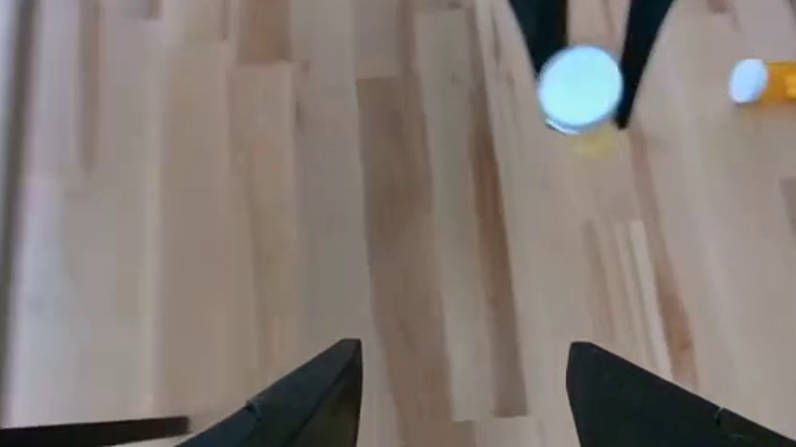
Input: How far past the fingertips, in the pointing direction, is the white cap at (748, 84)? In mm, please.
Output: 266mm.
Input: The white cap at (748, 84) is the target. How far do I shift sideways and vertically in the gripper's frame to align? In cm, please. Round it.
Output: 20cm right, then 6cm up.
